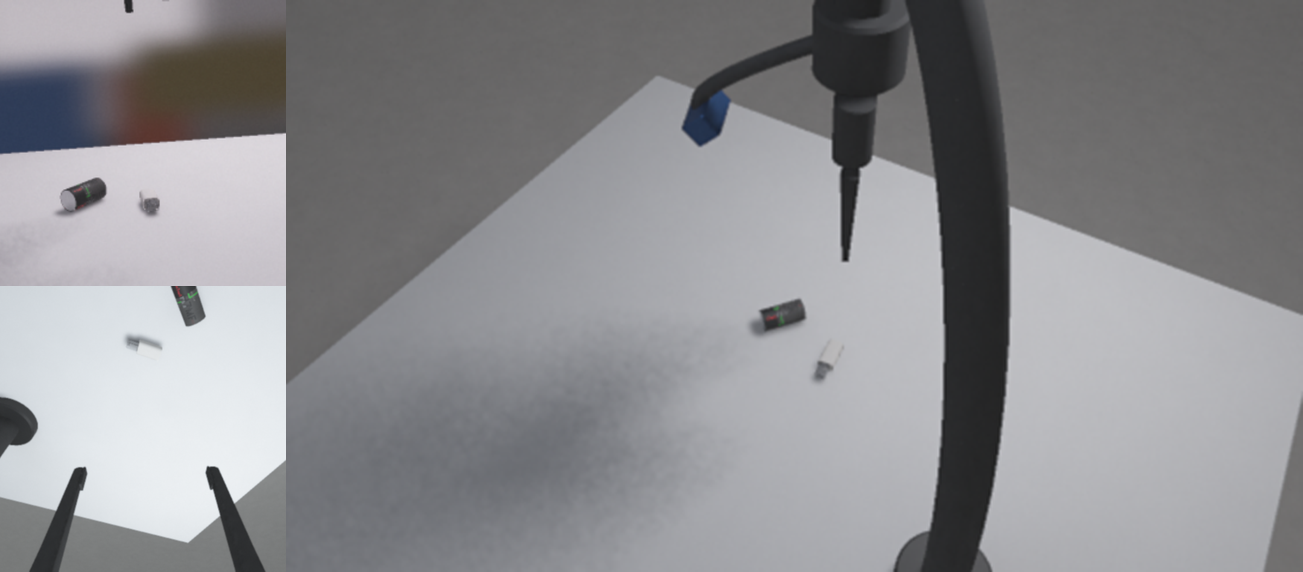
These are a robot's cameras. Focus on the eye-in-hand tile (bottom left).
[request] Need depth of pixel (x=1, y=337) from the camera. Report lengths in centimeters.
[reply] I'd say 30.8 cm.
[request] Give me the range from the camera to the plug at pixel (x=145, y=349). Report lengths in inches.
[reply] 11.7 in or so.
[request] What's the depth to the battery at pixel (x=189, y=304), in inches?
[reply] Roughly 10.0 in.
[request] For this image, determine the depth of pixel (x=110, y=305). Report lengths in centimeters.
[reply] 28.0 cm from the camera.
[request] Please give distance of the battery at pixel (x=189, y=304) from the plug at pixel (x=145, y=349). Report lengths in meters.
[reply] They're about 0.075 m apart.
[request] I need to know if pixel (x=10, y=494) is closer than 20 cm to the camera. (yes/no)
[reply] No
